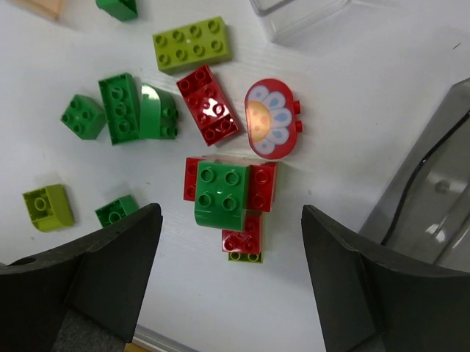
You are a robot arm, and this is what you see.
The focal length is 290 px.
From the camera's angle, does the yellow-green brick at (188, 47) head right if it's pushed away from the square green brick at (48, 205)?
Yes.
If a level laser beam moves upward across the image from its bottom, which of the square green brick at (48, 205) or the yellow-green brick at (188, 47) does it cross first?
The square green brick.
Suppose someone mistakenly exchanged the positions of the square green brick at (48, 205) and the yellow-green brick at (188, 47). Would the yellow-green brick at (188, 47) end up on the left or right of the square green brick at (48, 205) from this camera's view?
Left.
